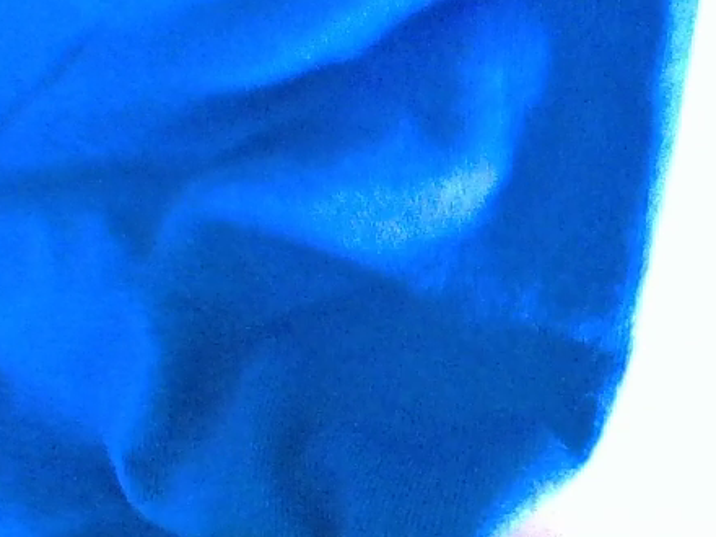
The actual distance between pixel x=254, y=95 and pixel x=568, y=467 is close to 71 mm.
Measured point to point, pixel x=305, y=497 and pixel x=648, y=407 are 50 mm apart.
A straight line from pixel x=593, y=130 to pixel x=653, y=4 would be 17 mm long.
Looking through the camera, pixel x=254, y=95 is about 97 mm away.
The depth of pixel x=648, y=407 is 90 mm.
